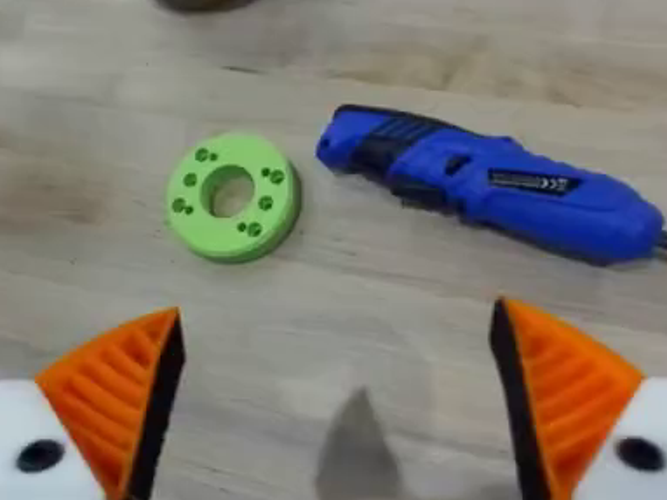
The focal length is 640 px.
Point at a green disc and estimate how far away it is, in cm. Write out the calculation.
Pixel: (227, 239)
Endpoints: (187, 244), (279, 152)
Size in pixels = sqrt((279 - 187)^2 + (244 - 152)^2) = 130 px
Real size: about 8.5 cm
Distance = focal length * real size / size in pixels = 640 * 8.5 / 130 = 41.8 cm
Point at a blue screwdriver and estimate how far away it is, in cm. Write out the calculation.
Pixel: (563, 206)
Endpoints: (501, 228), (527, 150)
Size in pixels = sqrt((527 - 501)^2 + (228 - 150)^2) = 82 px
Real size: about 4.6 cm
Distance = focal length * real size / size in pixels = 640 * 4.6 / 82 = 35.9 cm
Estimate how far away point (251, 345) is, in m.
0.41
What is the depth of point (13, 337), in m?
0.45
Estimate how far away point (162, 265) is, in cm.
43.6
